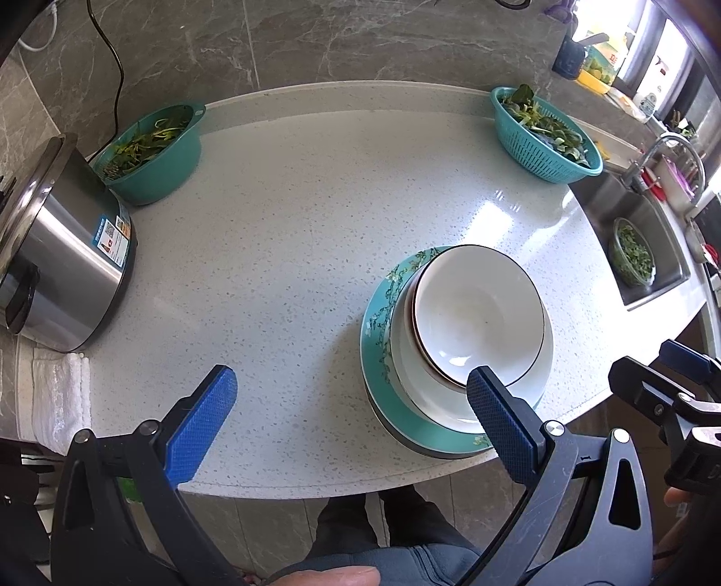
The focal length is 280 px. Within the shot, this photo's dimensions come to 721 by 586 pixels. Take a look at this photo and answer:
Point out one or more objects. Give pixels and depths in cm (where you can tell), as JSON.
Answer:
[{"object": "white bowl", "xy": [478, 320], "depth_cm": 21.8}, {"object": "white plate", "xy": [406, 361], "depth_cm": 18.4}, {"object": "teal floral plate", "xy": [379, 316], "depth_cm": 23.9}, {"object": "steel rice cooker", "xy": [59, 253]}]

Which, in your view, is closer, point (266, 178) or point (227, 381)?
point (227, 381)

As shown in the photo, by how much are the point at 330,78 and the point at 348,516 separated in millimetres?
885

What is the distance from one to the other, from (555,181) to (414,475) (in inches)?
19.63

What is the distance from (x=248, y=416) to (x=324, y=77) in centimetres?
50.9

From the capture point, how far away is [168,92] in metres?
0.31

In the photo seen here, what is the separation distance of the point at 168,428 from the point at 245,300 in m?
0.24

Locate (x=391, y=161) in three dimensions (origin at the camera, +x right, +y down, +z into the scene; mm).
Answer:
(58, -195, 381)

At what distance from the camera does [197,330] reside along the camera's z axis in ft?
0.90

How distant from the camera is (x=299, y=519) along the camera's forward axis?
0.80 m

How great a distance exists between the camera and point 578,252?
0.33 metres

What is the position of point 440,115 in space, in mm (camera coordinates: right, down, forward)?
(170, -344, 445)

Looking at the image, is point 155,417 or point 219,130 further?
point 219,130

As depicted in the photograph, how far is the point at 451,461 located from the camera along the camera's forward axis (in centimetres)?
22.6

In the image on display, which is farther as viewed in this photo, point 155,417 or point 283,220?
point 283,220

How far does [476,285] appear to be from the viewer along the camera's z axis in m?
0.22

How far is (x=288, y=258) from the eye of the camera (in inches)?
12.22

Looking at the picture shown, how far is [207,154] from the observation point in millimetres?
386
